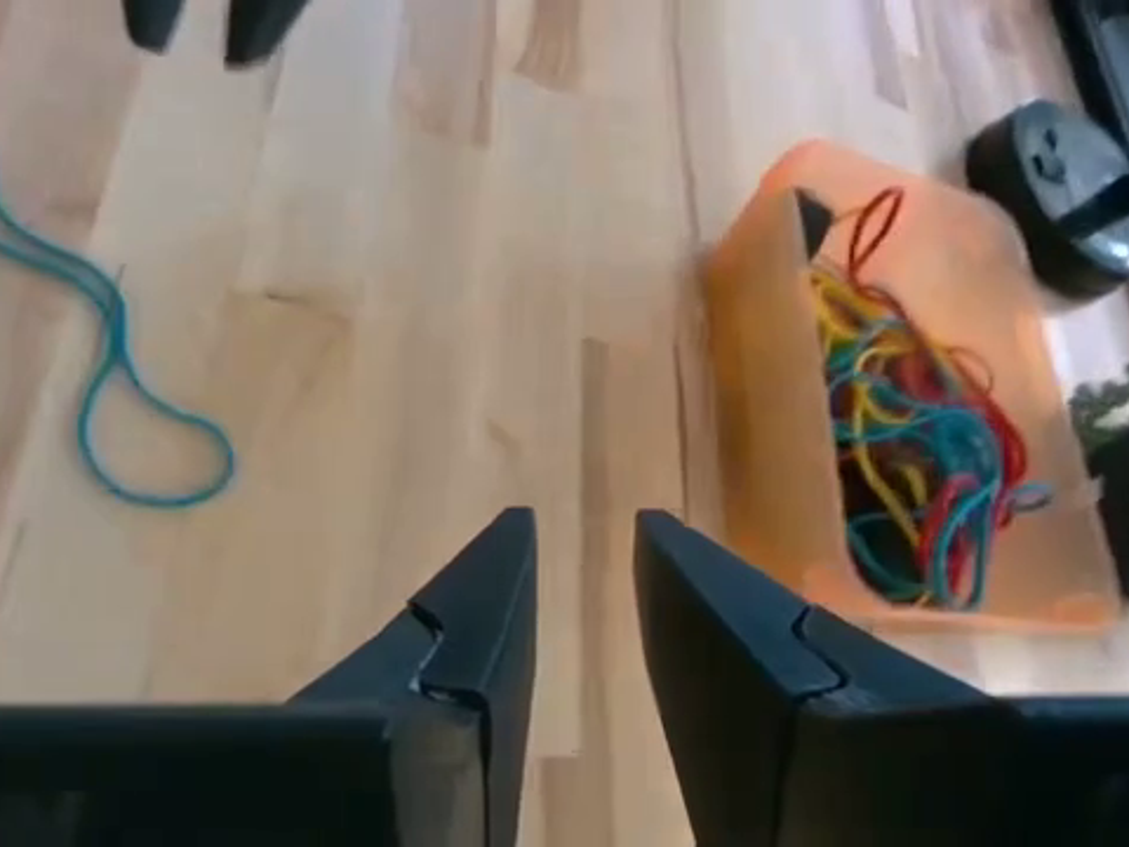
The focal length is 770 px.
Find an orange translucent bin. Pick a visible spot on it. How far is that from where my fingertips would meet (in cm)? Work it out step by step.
Where the fingertips would meet: at (604, 549), depth ≈ 10.9 cm
Orange translucent bin: at (949, 259), depth ≈ 35.5 cm
Ahead = object depth - fingertip depth = 35.5 - 10.9 = 24.6 cm
Right of the fingertips ≈ 18.5 cm
Down from the fingertips ≈ -9.3 cm
Distance = √(ahead² + right² + down²) = √(24.6² + 18.5² + (-9.3)²) = 32.2 cm
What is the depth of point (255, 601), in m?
0.228
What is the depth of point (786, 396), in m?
0.273
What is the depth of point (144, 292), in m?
0.248
